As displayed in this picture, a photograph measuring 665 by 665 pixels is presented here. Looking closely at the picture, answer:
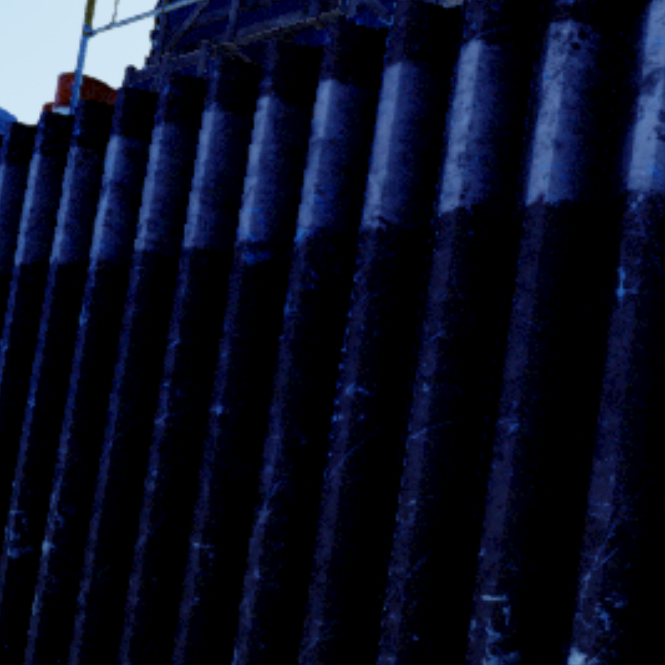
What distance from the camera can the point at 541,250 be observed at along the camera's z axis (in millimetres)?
3678

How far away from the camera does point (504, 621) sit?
3293mm

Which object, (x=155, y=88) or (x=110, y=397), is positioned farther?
(x=155, y=88)

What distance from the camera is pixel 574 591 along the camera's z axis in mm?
3098

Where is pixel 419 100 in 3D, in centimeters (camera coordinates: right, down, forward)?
(51, -119, 457)

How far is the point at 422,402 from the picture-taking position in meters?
3.89

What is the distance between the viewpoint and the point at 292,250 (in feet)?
16.5

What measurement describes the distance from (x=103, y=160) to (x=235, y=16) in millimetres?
1720

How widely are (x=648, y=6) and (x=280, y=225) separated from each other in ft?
7.78

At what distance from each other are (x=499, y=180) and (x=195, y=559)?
8.84ft

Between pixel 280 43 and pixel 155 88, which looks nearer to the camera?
pixel 280 43

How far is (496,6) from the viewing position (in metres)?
4.32

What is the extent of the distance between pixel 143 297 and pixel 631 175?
3.39 metres

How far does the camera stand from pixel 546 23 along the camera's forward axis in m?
4.08

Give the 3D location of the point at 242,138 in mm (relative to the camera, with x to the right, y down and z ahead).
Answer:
(-494, -1160, 5608)

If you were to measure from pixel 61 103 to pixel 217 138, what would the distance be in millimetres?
3433

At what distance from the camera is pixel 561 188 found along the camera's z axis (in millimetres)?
3745

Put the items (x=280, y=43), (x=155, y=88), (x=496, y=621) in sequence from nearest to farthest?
1. (x=496, y=621)
2. (x=280, y=43)
3. (x=155, y=88)

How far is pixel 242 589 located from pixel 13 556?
2385 mm

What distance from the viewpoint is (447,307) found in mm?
3966

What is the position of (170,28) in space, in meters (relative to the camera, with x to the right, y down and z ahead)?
(-1.27, -2.51, 8.01)

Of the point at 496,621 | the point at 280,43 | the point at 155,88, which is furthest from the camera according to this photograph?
the point at 155,88
